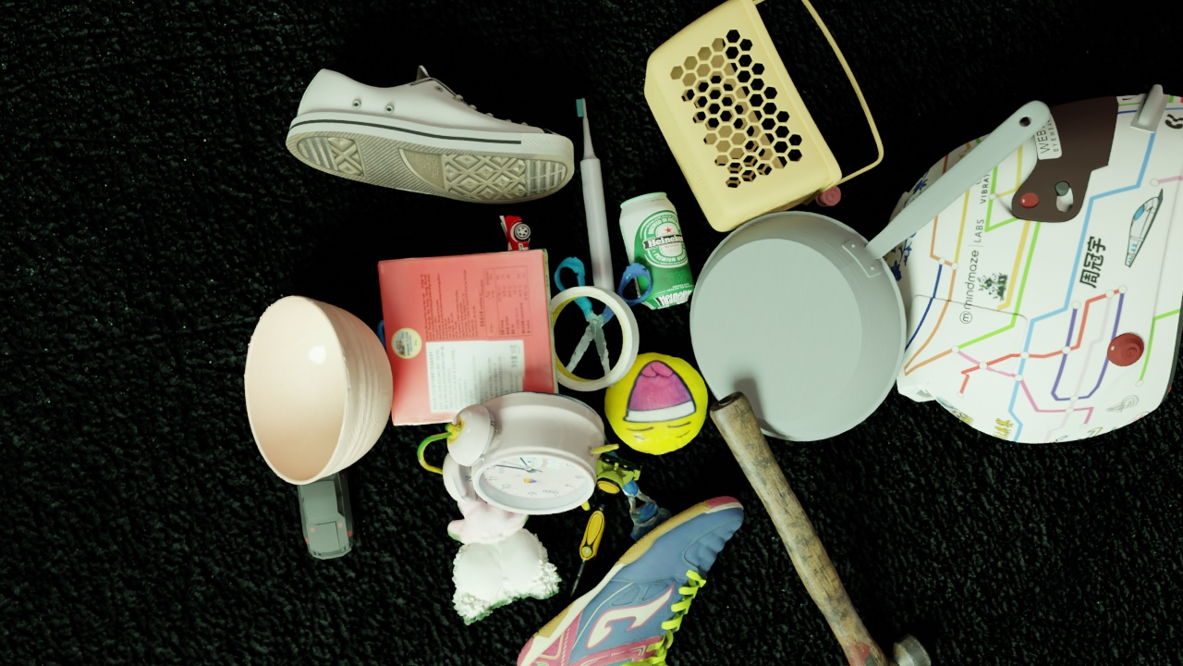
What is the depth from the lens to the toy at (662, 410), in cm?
77.6
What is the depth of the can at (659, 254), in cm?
78.1
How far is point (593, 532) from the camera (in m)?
0.751
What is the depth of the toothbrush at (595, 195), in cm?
79.6
